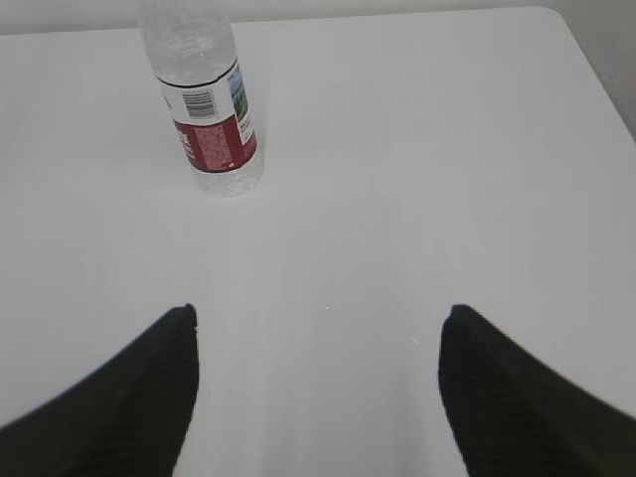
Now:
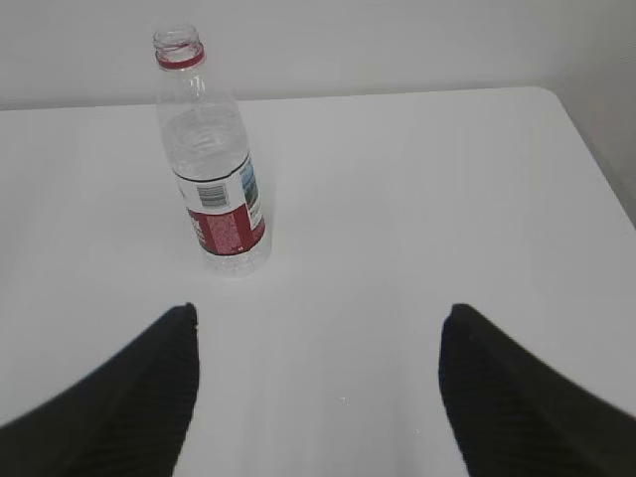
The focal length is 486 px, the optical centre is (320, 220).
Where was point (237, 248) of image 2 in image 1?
[227, 165]
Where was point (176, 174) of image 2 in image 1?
[159, 80]
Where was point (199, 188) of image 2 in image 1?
[184, 95]
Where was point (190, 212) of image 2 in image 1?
[176, 123]
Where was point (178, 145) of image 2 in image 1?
[160, 46]
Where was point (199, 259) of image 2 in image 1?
[187, 176]
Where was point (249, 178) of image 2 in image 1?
[238, 87]
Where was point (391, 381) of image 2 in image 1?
[383, 293]
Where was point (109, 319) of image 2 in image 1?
[99, 237]
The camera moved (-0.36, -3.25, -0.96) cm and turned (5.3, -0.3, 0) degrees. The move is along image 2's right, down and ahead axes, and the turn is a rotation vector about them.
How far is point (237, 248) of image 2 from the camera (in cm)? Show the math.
Same point in image 1: (227, 165)
Lens distortion: small
With the camera's turn undone = (227, 165) rotated by (-5.3, 0.3, 0) degrees = (230, 210)
Shift in y = 210 − 248 = -38 px
Pixels from centre = 210 − 220 = -10 px
Depth = (focal length × move down − pixels from centre × move ahead) / shift = (486 × (-3.25) − (-10) × (-0.96)) / (-38) = (-1579.5 − 9.6) / (-38) = -1589.1 / (-38) = 41.8 cm
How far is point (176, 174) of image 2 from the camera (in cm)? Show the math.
Same point in image 1: (159, 80)
Lens distortion: small
With the camera's turn undone = (159, 80) rotated by (-5.3, 0.3, 0) degrees = (165, 128)
Shift in y = 128 − 174 = -46 px
Pixels from centre = 128 − 220 = -92 px
Depth = (focal length × move down − pixels from centre × move ahead) / shift = (486 × (-3.25) − (-92) × (-0.96)) / (-46) = (-1579.5 − 88.32) / (-46) = -1667.82 / (-46) = 36.3 cm
